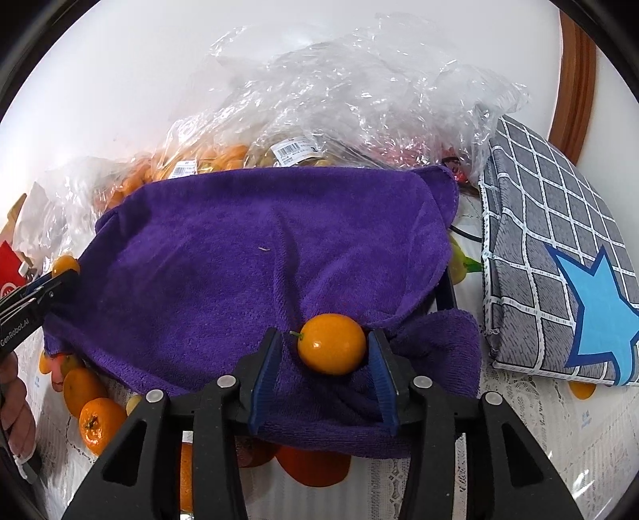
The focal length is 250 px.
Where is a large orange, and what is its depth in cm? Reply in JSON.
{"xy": [331, 342], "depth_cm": 11.0}
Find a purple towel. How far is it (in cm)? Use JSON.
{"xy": [200, 262], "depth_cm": 18.7}
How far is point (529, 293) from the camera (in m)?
0.124
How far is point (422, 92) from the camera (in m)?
0.178
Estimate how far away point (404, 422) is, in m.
0.064
